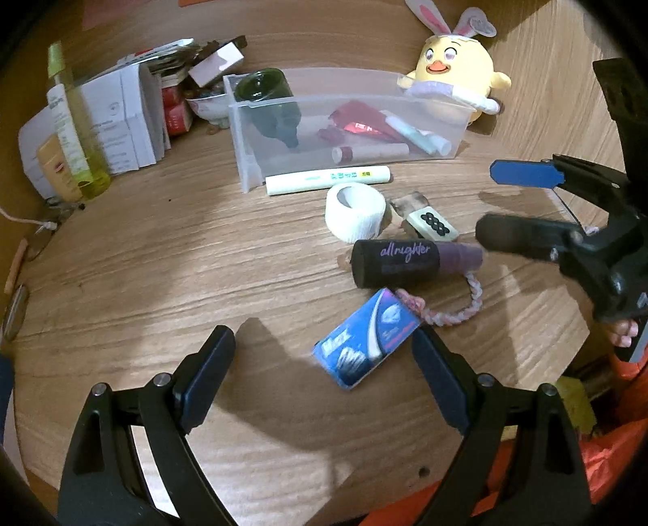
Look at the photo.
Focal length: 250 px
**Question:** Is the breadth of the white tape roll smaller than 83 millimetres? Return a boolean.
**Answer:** True

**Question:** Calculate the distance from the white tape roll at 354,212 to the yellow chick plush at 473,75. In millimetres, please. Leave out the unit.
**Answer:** 352

